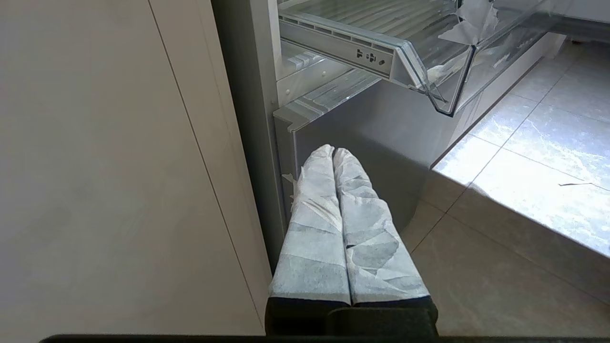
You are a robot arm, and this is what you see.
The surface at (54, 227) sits 13.6 in from the camera.
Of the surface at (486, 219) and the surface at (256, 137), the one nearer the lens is the surface at (256, 137).
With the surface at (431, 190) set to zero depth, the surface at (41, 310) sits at -40.3 in.
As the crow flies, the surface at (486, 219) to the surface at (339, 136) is 44.2 in.
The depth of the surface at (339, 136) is 21.0 in.
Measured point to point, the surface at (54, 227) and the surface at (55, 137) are 4.4 in apart.
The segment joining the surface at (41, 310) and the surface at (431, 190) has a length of 53.7 in.
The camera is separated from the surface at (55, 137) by 12.0 in.
